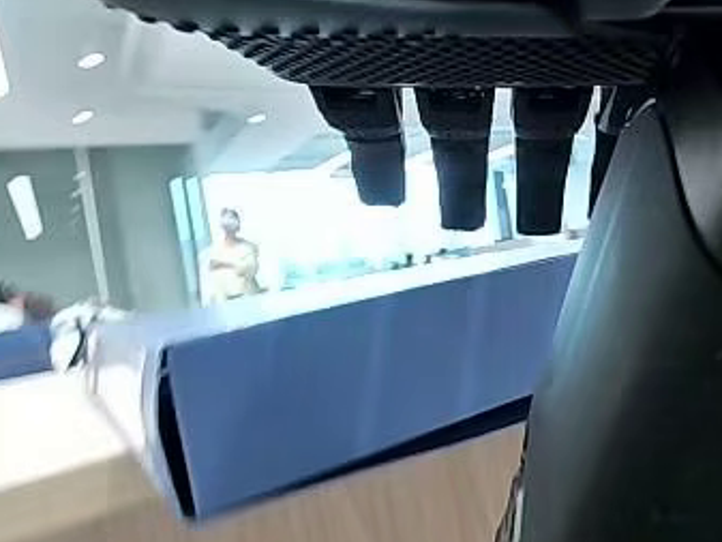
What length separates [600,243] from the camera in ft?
0.217

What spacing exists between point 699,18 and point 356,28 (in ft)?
0.111

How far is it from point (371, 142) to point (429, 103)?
0.061ft

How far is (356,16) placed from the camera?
2.42 inches

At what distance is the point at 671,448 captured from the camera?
6.3cm

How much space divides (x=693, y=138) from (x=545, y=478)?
0.047m

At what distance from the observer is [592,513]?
0.237 feet

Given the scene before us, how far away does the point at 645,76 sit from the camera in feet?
0.242

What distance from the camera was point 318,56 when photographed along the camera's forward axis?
85 mm

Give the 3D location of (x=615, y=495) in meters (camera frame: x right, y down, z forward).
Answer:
(0.028, 0.025, 0.069)

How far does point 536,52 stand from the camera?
7.3 centimetres

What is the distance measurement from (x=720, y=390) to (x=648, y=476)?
0.014 metres

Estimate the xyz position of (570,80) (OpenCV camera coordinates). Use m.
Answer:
(0.028, -0.026, 0.082)

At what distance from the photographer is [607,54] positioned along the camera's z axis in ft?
0.230

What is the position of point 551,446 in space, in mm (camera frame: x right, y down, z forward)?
(23, 22, 78)

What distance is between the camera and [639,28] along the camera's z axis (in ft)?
0.188
